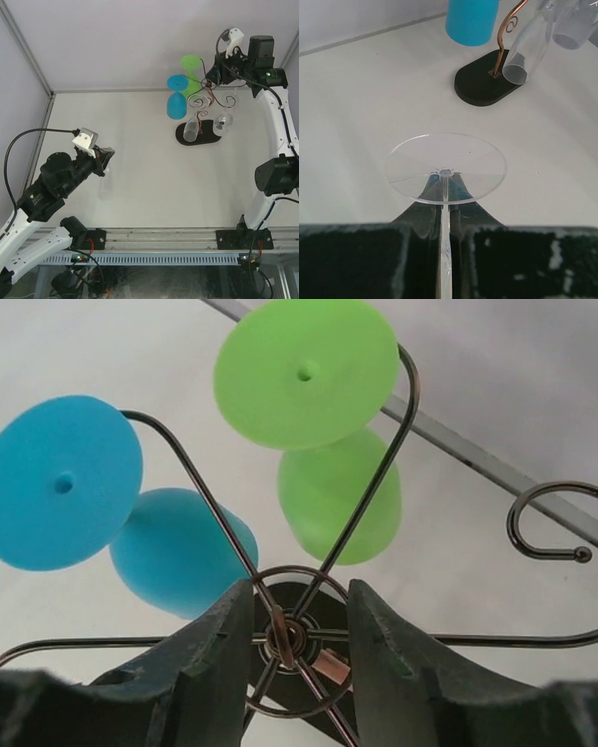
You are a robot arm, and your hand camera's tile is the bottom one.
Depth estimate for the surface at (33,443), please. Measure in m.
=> about 0.192 meters
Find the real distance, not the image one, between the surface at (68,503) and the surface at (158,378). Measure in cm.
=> about 48.0 centimeters
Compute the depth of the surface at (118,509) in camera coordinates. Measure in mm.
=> about 177 millimeters
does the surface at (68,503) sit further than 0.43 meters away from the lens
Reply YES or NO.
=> NO
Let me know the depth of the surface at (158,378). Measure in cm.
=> about 61.4 centimeters
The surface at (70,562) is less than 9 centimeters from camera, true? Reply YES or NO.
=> NO
